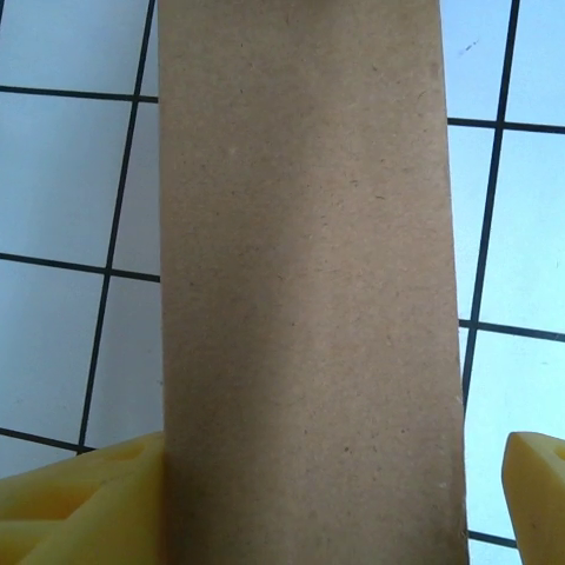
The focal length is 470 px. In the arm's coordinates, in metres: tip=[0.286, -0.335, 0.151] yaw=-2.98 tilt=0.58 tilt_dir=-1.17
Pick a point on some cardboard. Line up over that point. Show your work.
Cardboard: pixel (313, 389)
Where the gripper would land: (348, 454)
Gap right in the picture: about -0.003 m
Gap up in the picture: about 0.015 m
Picture right, in the arm's axes = (cos(yaw), sin(yaw)) = (cos(-2.98), sin(-2.98)) = (-0.987, -0.161)
Picture up, in the arm's axes = (-sin(yaw), cos(yaw)) = (0.161, -0.987)
Move = gap right * picture right + gap up * picture up = -0.003 * (-0.987, -0.161) + 0.015 * (0.161, -0.987) = (0.005, -0.014) m
New position = tip + move = (0.286, -0.335) + (0.005, -0.014) = (0.291, -0.349) m
Distance to move = sqrt(0.005^2 + (-0.014)^2) = 0.015 m
Lined up before moving (within 0.02 m)? 0.015 < 0.02, so yes
